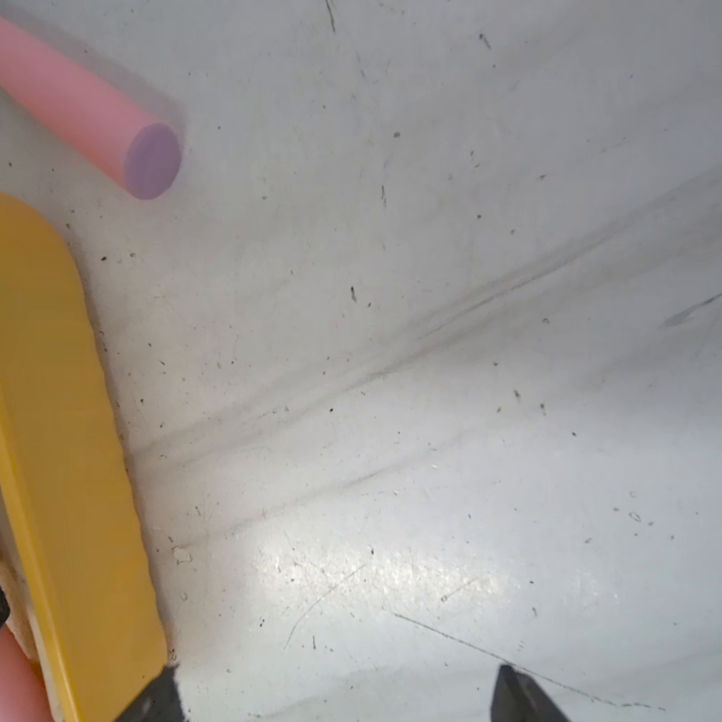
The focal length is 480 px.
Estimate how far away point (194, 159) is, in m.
0.17
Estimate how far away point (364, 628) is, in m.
0.19
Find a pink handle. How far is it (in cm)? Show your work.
Location: (129, 144)
Edges: (33, 114), (74, 62)
Apparent size = sqrt((74 - 33)^2 + (114 - 62)^2) = 66 px
Physical size ≈ 2.2 cm
Depth = focal length * physical size / apparent size = 480 * 2.2 / 66 = 16.0 cm
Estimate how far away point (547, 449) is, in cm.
16.3
